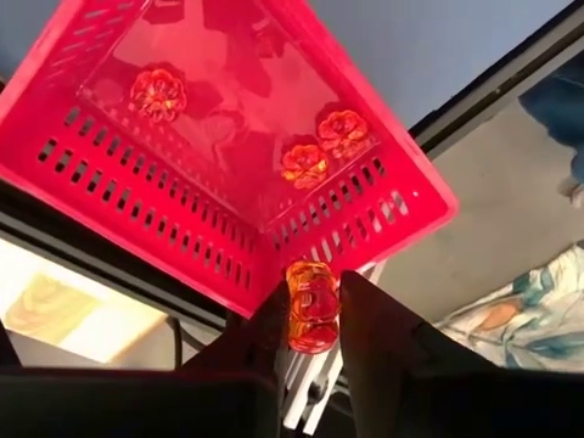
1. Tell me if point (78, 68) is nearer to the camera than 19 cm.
yes
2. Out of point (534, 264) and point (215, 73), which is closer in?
point (215, 73)
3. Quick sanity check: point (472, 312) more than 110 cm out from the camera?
yes
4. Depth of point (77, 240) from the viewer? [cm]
21.9 cm
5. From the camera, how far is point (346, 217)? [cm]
20.0 cm
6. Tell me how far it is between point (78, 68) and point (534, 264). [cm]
173.0 cm
